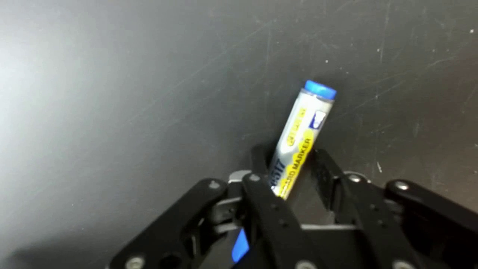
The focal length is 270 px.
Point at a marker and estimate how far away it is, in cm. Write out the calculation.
Position in the image: (298, 130)
Opposite edges: (282, 131), (312, 146)
Apparent size = sqrt((312 - 282)^2 + (146 - 131)^2) = 34 px
Actual size: about 1.9 cm
Depth = focal length * actual size / apparent size = 270 * 1.9 / 34 = 15.1 cm
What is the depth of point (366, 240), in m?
0.08
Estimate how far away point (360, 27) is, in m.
0.15
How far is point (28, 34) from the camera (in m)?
0.14
